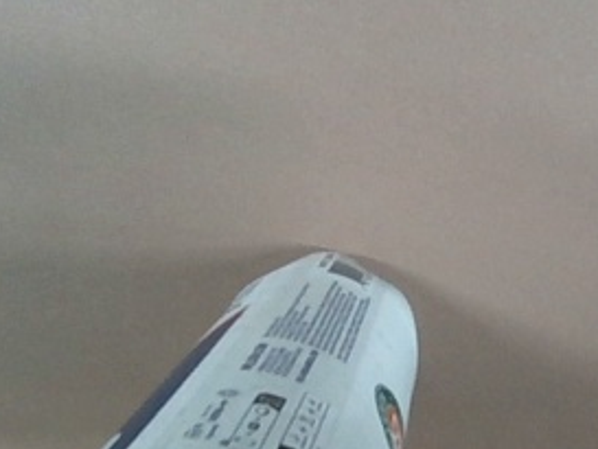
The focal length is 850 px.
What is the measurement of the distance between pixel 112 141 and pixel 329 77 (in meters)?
0.09

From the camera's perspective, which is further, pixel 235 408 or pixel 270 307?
pixel 270 307

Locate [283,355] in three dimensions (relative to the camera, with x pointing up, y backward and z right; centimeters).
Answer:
(-3.2, -20.6, -0.3)

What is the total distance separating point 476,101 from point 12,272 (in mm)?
199

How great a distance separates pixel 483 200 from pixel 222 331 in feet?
0.44

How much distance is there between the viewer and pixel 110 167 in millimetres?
351

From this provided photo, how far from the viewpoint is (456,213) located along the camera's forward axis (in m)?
0.33

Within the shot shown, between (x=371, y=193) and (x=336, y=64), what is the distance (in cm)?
5.0

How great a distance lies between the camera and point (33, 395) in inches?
14.83

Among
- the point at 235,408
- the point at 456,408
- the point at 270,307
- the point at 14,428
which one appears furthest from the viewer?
the point at 14,428

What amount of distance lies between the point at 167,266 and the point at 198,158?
1.79 inches

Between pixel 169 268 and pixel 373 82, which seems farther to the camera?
pixel 169 268

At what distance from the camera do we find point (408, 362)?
0.29 metres

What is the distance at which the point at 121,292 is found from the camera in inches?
14.18

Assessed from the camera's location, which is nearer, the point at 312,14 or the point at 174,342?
the point at 312,14

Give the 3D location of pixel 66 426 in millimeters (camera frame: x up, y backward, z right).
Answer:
(-86, -377, -97)

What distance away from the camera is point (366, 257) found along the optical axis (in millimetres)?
338

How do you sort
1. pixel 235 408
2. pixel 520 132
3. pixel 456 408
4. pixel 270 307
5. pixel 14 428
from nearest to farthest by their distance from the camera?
1. pixel 235 408
2. pixel 270 307
3. pixel 520 132
4. pixel 456 408
5. pixel 14 428

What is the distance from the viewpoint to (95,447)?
376mm

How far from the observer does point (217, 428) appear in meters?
0.17

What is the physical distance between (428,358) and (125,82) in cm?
15.8

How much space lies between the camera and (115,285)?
0.36 m

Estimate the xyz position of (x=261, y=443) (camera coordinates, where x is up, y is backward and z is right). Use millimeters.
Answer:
(-42, -165, -7)
